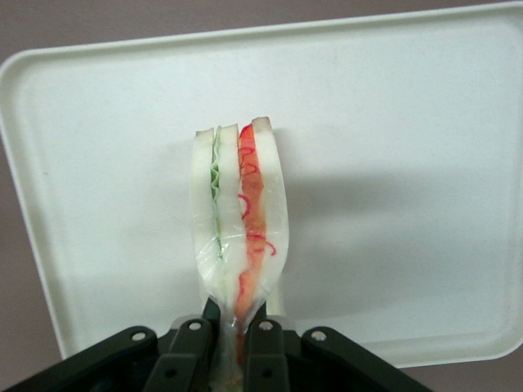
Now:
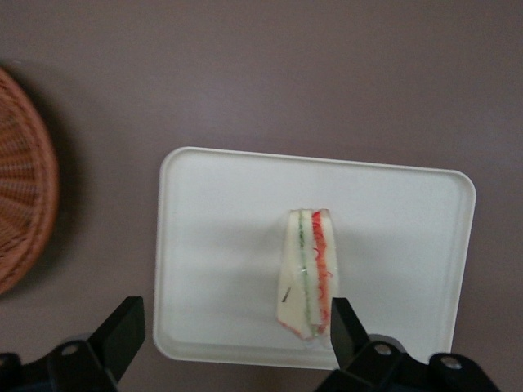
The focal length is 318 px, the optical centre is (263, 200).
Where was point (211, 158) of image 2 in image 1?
[77, 66]
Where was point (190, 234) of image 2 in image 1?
[81, 204]
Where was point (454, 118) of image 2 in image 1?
out of view
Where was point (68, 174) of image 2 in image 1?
out of view
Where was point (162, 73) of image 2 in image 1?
out of view
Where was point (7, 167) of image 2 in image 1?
out of view
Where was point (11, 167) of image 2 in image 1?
out of view
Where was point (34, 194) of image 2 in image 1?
out of view
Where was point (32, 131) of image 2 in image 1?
out of view
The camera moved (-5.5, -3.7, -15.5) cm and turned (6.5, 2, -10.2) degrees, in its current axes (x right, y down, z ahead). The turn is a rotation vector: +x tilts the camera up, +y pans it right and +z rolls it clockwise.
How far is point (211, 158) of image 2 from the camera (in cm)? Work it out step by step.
Same point in image 1: (77, 66)
Lens distortion: small
With the camera's turn undone = (77, 66) rotated by (-6.5, -2, 10.2) degrees = (94, 74)
Shift in x = 94 − 211 = -117 px
Pixels from centre = 94 − 263 = -169 px
Depth = (focal length × move right − pixels from centre × move ahead) ÷ shift = (318 × (-5.5) − (-169) × (-15.5)) ÷ (-117) = (-1749 − 2619.5) ÷ (-117) = -4368.5 ÷ (-117) = 37.3 cm
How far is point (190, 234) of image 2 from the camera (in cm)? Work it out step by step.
Same point in image 1: (81, 204)
Lens distortion: small
With the camera's turn undone = (81, 204) rotated by (-6.5, -2, 10.2) degrees = (65, 206)
Shift in x = 65 − 190 = -125 px
Pixels from centre = 65 − 263 = -198 px
Depth = (focal length × move right − pixels from centre × move ahead) ÷ shift = (318 × (-5.5) − (-198) × (-15.5)) ÷ (-125) = (-1749 − 3069) ÷ (-125) = -4818 ÷ (-125) = 38.5 cm
